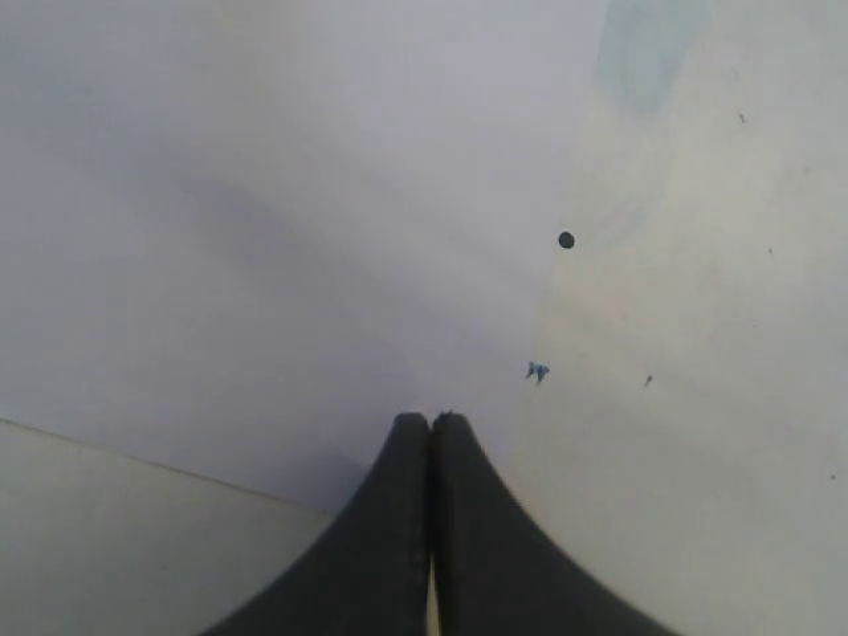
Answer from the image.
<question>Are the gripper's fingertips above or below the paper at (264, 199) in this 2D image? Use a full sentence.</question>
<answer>In the 2D image, the gripper's fingertips are below the paper at (264, 199).</answer>
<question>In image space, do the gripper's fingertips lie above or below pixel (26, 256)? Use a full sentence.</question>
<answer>In the photo, the gripper's fingertips are below pixel (26, 256).</answer>
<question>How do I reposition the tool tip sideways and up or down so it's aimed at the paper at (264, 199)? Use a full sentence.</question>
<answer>Centering the claw on the paper at (264, 199) means moving it 3.3 cm to the left and 4.3 cm up.</answer>
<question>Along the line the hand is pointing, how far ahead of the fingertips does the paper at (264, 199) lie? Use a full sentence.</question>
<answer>The forward offset of the paper at (264, 199) from the gripper's fingertips along the approach axis is 2.6 cm.</answer>
